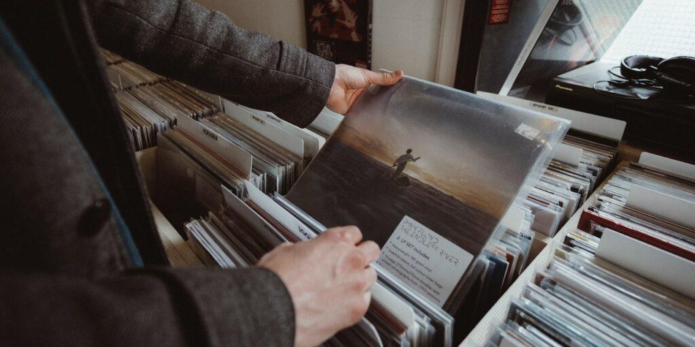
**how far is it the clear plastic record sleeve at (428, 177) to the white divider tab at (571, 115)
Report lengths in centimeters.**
40.2 cm

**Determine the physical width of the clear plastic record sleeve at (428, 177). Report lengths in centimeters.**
36.6 cm

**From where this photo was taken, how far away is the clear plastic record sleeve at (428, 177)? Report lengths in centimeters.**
70.5 cm

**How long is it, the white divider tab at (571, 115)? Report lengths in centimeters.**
30.1 cm

